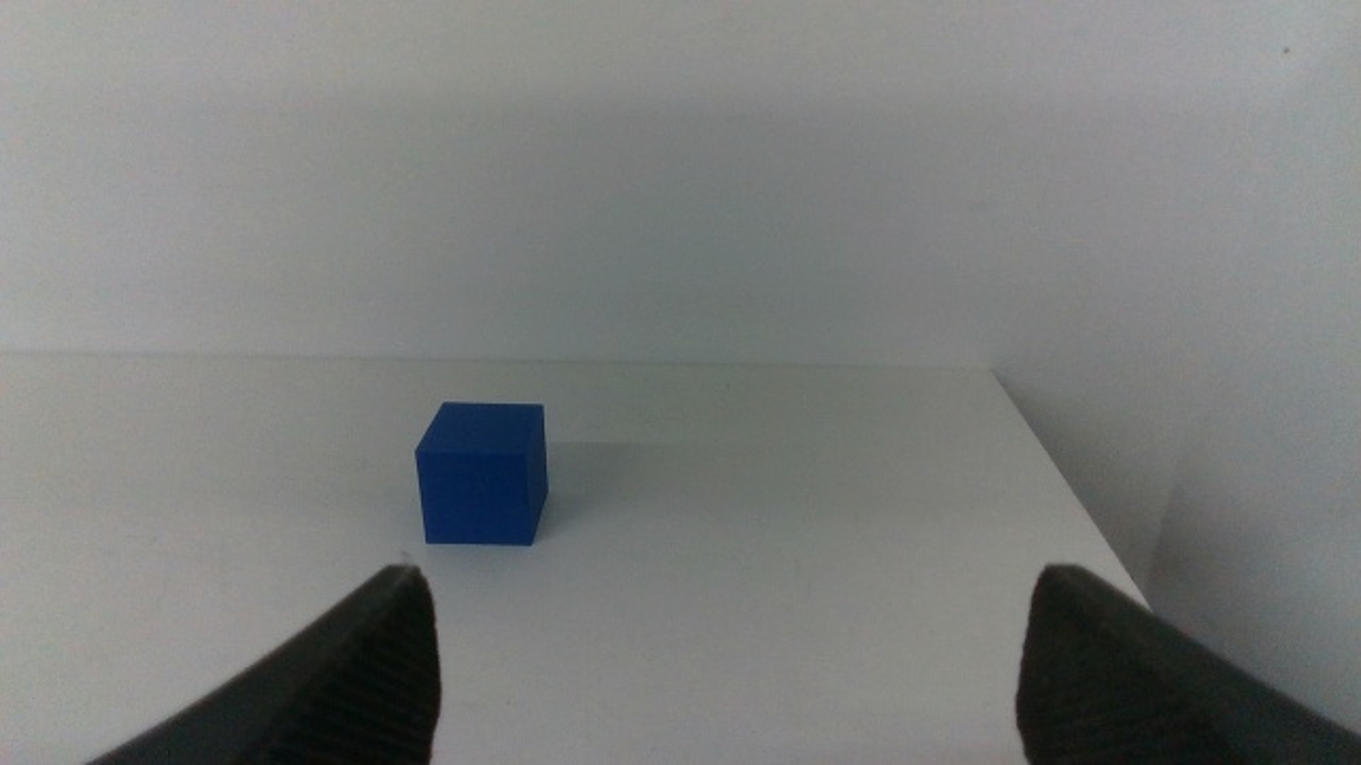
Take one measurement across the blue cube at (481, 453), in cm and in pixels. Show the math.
Actual size ≈ 6.8 cm
Edges: (479, 542), (483, 403)
Size in pixels = sqrt((483 - 479)^2 + (542 - 403)^2) = 139 px
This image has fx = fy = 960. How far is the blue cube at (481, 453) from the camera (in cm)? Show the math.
Depth = focal length * actual size / size in pixels = 960 * 6.8 / 139 = 47.0 cm
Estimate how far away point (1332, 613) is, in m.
0.522
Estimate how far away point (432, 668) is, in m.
0.116
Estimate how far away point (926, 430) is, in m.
0.576
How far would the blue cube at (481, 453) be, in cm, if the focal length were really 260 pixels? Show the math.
Depth = focal length * actual size / size in pixels = 260 * 6.8 / 139 = 12.7 cm
